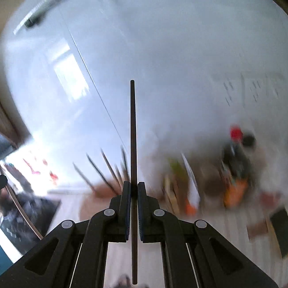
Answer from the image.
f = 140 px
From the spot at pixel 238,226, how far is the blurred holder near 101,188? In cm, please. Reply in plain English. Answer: 39.5 cm
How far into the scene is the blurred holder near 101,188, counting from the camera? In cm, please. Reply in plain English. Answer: 28.0 cm.
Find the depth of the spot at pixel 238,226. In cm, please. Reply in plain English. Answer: The depth is 26.6 cm.
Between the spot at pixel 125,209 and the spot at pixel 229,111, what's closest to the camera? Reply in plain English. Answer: Going with the spot at pixel 125,209.
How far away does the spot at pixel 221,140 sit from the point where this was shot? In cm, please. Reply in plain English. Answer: The spot at pixel 221,140 sits about 31.9 cm away.
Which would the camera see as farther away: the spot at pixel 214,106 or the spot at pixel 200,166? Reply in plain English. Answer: The spot at pixel 200,166 is the more distant one.
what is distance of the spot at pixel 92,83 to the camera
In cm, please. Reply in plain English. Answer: I'd say 26.7 cm.
